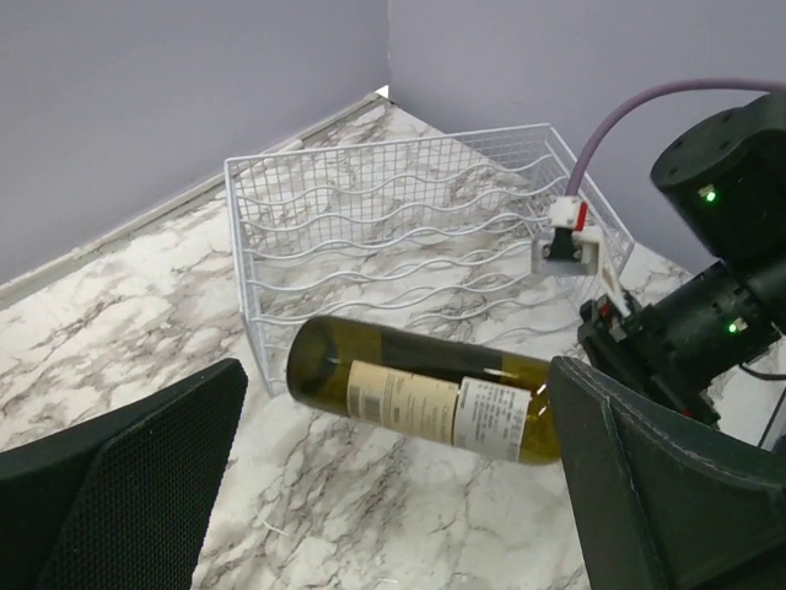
Query: i need the depth for the bottle @ (450,392)
In cm, please. A rough figure will do. Don't use digits.
Result: Thirty-five centimetres
Query: Sideways distance, fingertips to the marble @ (356,507)? In cm, please. A rough figure will do. Don't use digits.
Result: Left: five centimetres
Query: Is the bottle @ (450,392) on the gripper's right or left side?
Result: Right
Query: Tool tip moves 19 centimetres along its heading. Still short of the marble @ (356,507) afterwards? Write 1 for yes and 0 for no.
Result: 0
